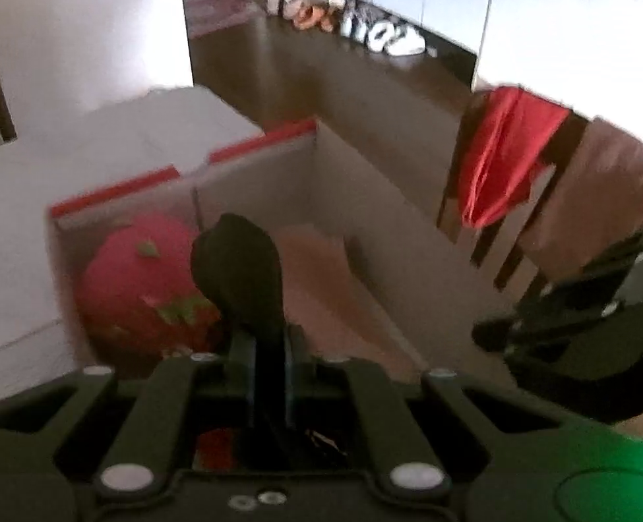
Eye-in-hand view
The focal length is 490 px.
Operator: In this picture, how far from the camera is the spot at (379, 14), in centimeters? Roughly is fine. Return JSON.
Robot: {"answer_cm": 223}
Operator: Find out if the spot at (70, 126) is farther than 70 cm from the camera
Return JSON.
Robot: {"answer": false}
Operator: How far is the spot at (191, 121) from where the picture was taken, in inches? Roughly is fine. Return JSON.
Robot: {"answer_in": 21}
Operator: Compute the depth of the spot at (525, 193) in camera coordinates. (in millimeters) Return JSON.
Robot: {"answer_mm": 606}
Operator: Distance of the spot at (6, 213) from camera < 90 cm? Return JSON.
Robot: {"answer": true}
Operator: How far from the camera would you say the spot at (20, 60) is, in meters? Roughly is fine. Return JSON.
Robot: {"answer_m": 0.98}
